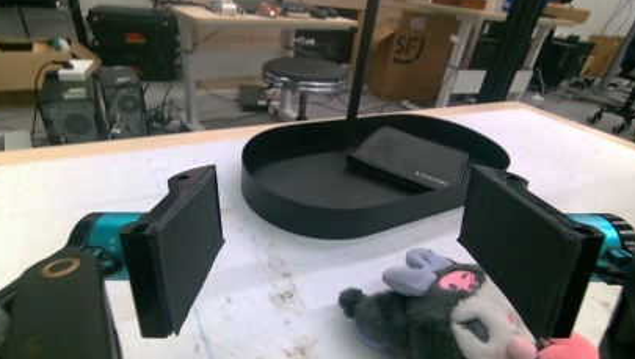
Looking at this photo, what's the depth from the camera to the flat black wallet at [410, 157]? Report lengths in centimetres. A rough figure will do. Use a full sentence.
In camera coordinates, the flat black wallet at [410, 157] has a depth of 37 centimetres.
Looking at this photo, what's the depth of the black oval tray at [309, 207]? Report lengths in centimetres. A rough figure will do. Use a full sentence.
In camera coordinates, the black oval tray at [309, 207] has a depth of 25 centimetres.
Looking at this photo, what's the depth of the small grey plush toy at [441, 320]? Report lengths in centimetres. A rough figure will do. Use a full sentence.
In camera coordinates, the small grey plush toy at [441, 320] has a depth of 16 centimetres.
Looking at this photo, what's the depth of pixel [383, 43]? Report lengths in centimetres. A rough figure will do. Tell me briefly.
In camera coordinates, pixel [383, 43] has a depth of 255 centimetres.
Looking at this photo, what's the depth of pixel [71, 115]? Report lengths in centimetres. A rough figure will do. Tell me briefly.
In camera coordinates, pixel [71, 115] has a depth of 119 centimetres.
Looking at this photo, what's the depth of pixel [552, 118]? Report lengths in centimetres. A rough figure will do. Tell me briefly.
In camera coordinates, pixel [552, 118] has a depth of 63 centimetres.
